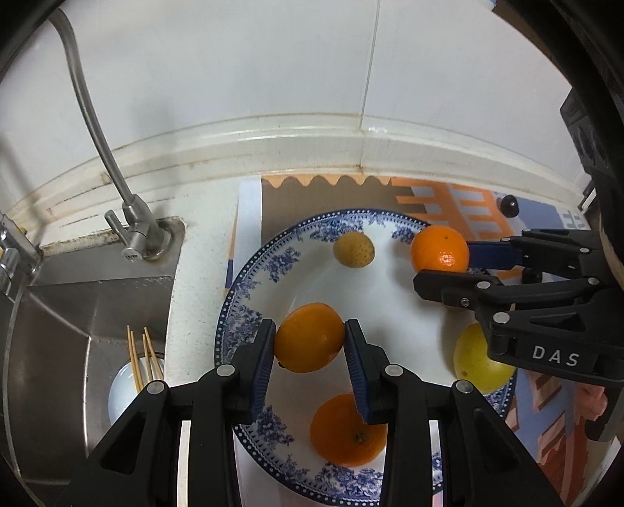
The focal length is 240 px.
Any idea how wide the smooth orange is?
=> roughly 0.037 m
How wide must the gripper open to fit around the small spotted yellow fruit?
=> roughly 0.028 m
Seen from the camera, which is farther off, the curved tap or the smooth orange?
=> the curved tap
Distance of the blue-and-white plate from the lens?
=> roughly 0.156 m
